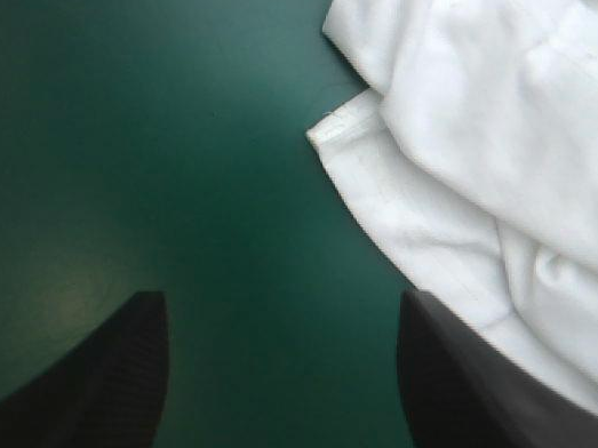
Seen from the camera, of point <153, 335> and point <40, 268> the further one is point <40, 268>.
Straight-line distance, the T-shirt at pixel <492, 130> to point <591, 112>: 3.6 centimetres.
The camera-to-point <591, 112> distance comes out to 22.2 centimetres.
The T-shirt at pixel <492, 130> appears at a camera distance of 23.2 centimetres.
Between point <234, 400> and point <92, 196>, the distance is 11.7 centimetres.
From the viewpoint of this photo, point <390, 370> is 27.4 centimetres away.
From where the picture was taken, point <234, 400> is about 27.4 centimetres away.
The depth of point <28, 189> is 25.3 centimetres.
